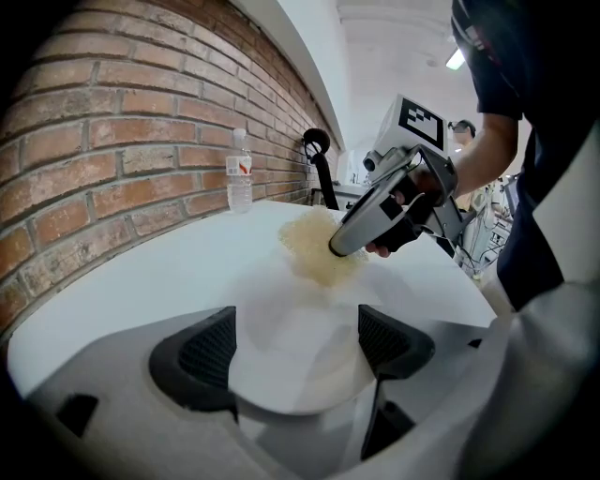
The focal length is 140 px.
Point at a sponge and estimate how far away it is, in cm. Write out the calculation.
Pixel: (305, 235)
Endpoints: (294, 220), (345, 279)
Size in pixels = sqrt((345 - 294)^2 + (279 - 220)^2) = 78 px
Physical size ≈ 8.2 cm
Distance from the camera = focal length * physical size / size in pixels = 140 * 8.2 / 78 = 14.7 cm
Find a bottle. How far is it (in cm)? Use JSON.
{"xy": [238, 164], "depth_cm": 31.8}
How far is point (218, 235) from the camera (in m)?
0.255
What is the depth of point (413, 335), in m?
0.044
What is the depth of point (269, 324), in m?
0.111
